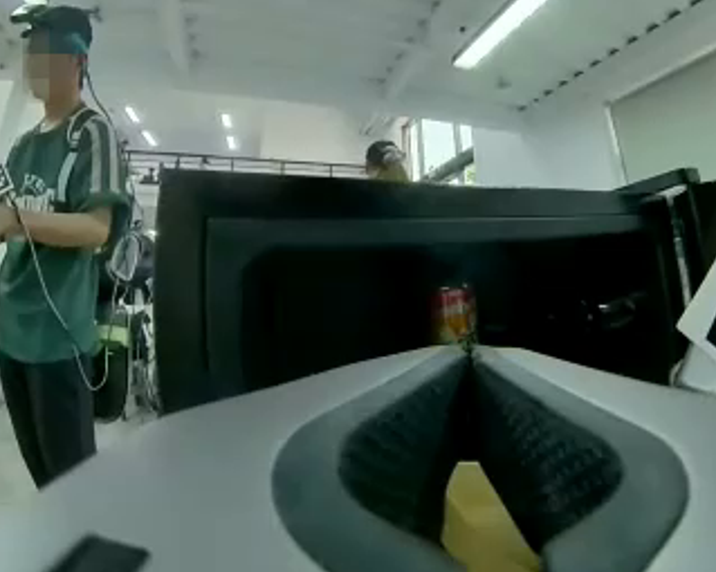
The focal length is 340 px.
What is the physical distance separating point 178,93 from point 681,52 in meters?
5.62

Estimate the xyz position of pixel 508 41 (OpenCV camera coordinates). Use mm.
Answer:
(1428, -2486, 2608)

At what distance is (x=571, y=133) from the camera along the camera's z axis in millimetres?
3384

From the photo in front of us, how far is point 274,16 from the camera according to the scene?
7.893ft

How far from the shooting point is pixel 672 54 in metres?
1.88

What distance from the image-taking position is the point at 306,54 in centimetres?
298.6

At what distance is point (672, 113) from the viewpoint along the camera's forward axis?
219.5cm

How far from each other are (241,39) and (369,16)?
123.6 cm

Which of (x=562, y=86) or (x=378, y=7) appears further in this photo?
(x=562, y=86)

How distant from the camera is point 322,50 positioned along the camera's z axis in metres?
2.91

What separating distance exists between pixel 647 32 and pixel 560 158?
6.485 feet

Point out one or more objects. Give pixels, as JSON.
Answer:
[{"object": "green shirt", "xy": [50, 265]}]

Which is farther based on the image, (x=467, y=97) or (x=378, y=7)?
(x=467, y=97)

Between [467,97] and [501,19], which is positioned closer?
[501,19]

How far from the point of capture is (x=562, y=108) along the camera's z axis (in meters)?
3.38

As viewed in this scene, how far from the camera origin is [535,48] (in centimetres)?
267.9

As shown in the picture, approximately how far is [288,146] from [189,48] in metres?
2.45

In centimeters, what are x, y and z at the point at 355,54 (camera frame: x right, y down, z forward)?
(-15.5, -230.5, 298.9)
